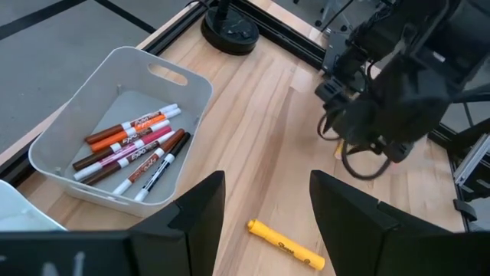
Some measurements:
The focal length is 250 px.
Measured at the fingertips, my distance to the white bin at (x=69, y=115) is 10.3 inches.
